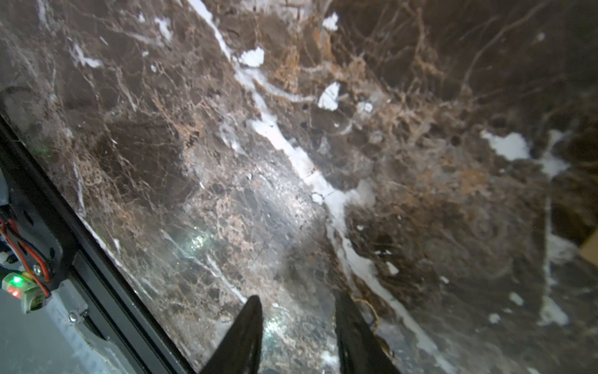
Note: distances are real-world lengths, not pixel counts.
What distance separates pixel <86, 246> from pixel <513, 68>? A rough figure will do. Tell me briefly.
Straight line: 272 mm.
In terms of distance to the camera, which is greater: pixel <115, 93> or pixel <121, 339>? Tell me briefly.
Looks like pixel <121, 339>.
I want to know how far pixel <213, 196> is from pixel <121, 339>. A rough figure will do. Tell me briefly.
~169 mm
Tell me which of pixel <458, 342> and pixel <213, 196> is more distant from the lens. Tell me briefly.
Pixel <213, 196> is further.
What's the range from the camera to pixel <268, 297>? A rough figure will do. Tell me briefly.
Roughly 116 mm from the viewpoint.
Which one's nearer, pixel <513, 68> or pixel <86, 246>? Tell me briefly.
Pixel <513, 68> is closer to the camera.
Please give distance of pixel <268, 297> from pixel <115, 93>. A rough figure will do. Tell me briefly.
Estimated: 146 mm.
